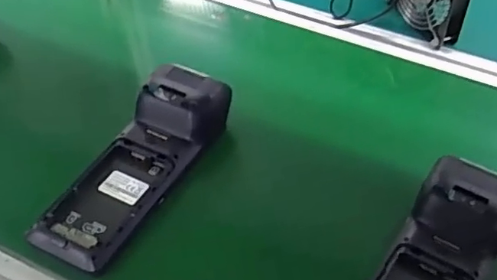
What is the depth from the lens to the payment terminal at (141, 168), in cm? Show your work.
Edge pixels: (208, 75), (63, 261)
Physical size across the line of sight ≈ 21.7 cm
Apparent size = √((208 − 63)² + (261 − 75)²) = 236 px
Focal length ≈ 530 px
Distance from the camera = focal length × physical size / apparent size = 530 × 21.7 / 236 = 48.7 cm
